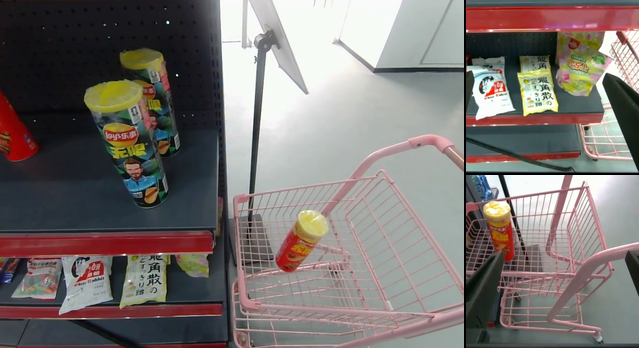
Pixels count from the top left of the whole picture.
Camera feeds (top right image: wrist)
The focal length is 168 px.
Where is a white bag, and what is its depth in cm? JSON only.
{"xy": [490, 87], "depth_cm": 59.5}
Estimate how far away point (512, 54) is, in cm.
74.7
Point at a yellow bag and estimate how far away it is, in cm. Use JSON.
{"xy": [537, 85], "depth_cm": 64.0}
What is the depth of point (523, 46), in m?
0.715
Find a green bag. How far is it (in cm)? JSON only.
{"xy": [581, 62], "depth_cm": 55.1}
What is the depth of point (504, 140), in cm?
91.5
